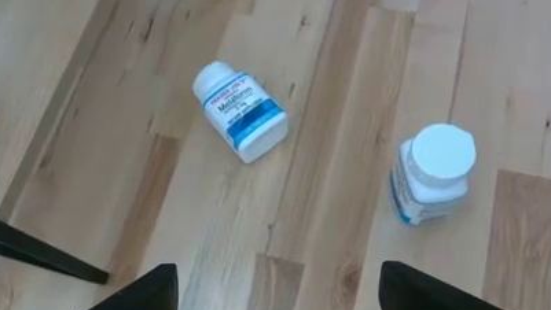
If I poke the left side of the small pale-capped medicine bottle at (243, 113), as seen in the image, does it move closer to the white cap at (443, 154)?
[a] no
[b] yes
b
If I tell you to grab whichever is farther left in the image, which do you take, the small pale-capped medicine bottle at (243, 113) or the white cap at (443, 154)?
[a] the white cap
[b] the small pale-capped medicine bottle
b
